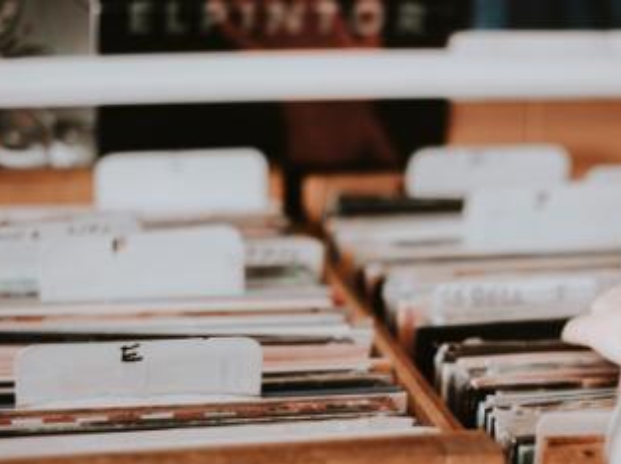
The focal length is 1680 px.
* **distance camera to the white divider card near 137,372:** 984 millimetres
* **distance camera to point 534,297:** 1193 millimetres
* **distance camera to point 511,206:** 1342 millimetres
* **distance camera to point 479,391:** 1055 millimetres
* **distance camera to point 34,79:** 1376 millimetres
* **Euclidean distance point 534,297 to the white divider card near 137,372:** 326 millimetres
